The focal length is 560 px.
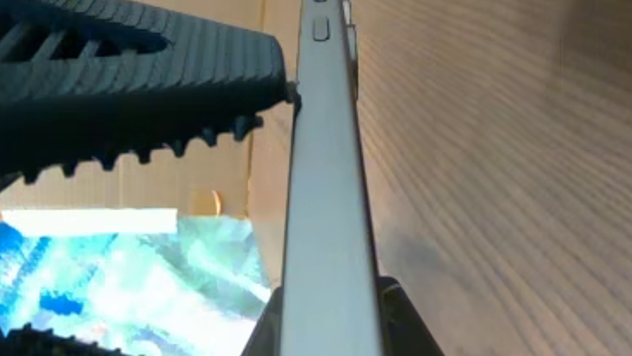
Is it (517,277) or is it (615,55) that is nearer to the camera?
(615,55)

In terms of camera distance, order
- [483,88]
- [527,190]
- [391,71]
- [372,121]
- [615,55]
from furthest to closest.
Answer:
1. [372,121]
2. [391,71]
3. [483,88]
4. [527,190]
5. [615,55]

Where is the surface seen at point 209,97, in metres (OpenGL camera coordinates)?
(-0.013, 0.010, -0.066)

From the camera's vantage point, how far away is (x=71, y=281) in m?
0.855

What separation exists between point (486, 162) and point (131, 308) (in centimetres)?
79.4

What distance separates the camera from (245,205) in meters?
0.858

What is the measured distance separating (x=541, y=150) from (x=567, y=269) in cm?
4.0

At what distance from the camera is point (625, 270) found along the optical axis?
156 millimetres

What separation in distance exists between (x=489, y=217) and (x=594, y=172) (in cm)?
6.0

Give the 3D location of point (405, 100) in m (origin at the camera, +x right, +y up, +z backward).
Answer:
(0.048, 0.042, -0.295)

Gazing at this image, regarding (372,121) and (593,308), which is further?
(372,121)

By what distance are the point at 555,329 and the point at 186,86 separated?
0.163 metres

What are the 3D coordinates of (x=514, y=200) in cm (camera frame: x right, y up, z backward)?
(7.3, -0.8, -20.5)

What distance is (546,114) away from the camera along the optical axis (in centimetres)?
18.6

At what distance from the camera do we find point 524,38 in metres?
0.196

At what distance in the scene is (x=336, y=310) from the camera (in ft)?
0.235

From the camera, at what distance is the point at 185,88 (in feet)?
0.212

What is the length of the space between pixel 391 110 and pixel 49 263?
696mm

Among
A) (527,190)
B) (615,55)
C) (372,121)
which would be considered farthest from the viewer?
(372,121)

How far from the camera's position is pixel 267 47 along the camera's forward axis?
73mm

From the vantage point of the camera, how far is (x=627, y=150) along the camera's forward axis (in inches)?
6.03

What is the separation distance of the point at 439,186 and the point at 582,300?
0.319 feet
